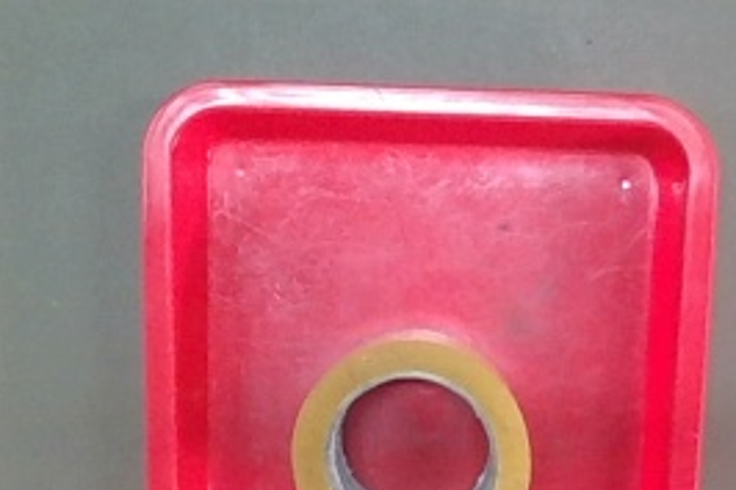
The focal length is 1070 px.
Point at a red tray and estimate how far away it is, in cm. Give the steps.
Position in the image: (253, 233)
Opposite edges: (147, 422), (701, 434)
Span in the image = √((701 - 147)² + (434 - 422)²) = 554 px
Actual span ≈ 26.5 cm
Depth = focal length × actual span / span in the image = 1070 × 26.5 / 554 = 51.2 cm
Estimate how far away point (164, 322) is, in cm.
50.2
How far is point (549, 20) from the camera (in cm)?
50.7
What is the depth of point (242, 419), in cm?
53.8
